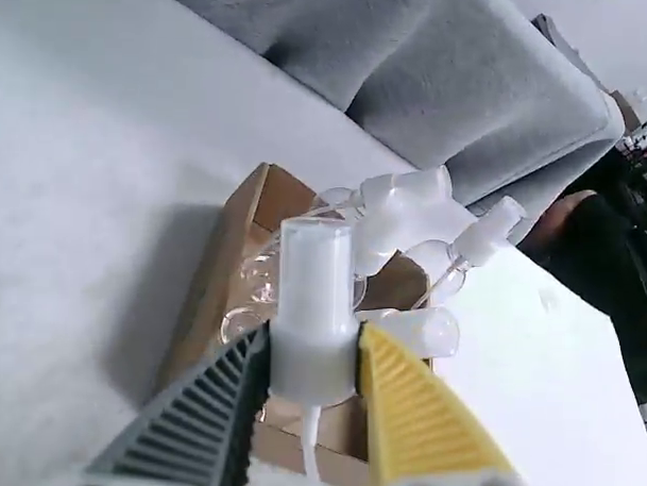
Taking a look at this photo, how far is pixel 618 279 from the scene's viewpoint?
1.354 m

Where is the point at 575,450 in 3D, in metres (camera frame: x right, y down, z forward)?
(0.239, 0.197, 0.454)

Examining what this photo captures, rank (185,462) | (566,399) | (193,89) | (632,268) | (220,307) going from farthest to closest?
(632,268)
(566,399)
(193,89)
(220,307)
(185,462)

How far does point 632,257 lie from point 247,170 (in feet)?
4.538

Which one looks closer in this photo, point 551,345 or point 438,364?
point 438,364

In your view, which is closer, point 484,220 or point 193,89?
point 484,220

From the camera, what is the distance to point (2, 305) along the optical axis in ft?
0.710

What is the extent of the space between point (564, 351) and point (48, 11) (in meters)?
0.577

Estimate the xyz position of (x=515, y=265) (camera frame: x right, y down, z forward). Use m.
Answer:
(0.231, 0.027, 0.575)

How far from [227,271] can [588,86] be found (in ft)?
1.053

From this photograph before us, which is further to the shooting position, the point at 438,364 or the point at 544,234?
the point at 544,234

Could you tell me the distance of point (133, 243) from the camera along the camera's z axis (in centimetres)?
27.3

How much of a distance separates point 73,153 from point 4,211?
5.5cm

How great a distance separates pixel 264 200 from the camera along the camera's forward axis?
32.9cm

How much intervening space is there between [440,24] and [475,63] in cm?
4.4

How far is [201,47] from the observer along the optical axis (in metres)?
0.400

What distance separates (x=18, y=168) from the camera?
252 millimetres

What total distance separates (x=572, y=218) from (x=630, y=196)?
339 mm

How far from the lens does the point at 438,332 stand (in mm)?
170

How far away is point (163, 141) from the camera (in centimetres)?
32.4

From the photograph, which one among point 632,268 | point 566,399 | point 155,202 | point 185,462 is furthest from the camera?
point 632,268

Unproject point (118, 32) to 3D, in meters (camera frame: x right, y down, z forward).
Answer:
(-0.148, -0.152, 0.349)

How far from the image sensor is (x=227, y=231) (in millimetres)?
288
